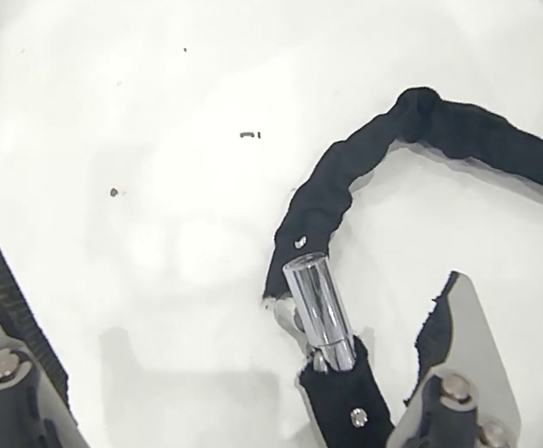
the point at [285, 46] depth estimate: 0.266 meters.
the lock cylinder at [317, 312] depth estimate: 0.167 meters.
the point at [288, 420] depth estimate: 0.179 meters.
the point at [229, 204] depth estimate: 0.222 meters.
